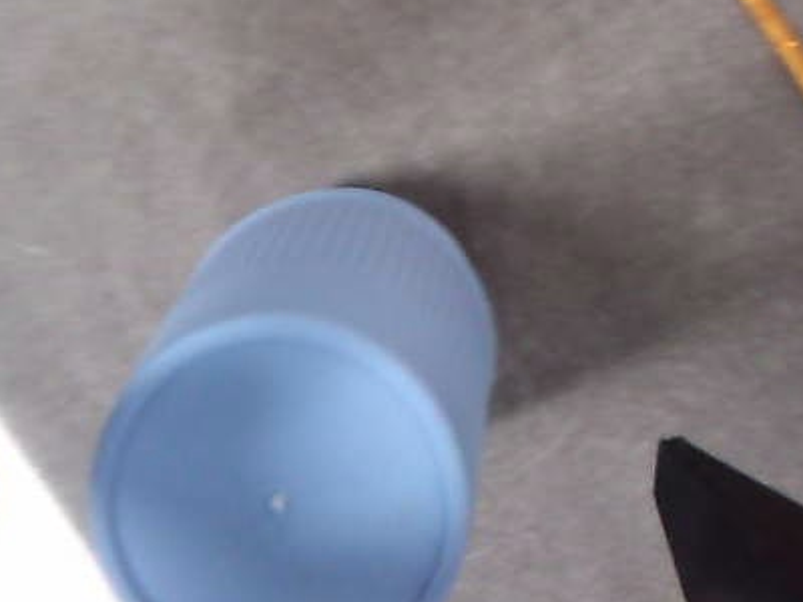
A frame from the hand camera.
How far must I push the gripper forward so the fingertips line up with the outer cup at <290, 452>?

1.1 cm

